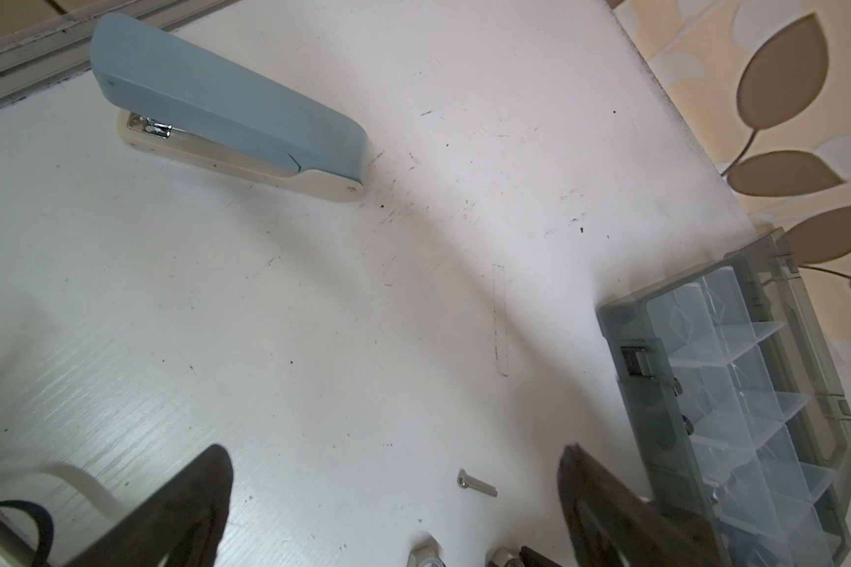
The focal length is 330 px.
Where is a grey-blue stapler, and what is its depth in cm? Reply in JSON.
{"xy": [232, 106], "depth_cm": 17.6}
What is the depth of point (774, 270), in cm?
45.5
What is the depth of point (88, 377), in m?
0.181
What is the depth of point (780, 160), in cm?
43.5
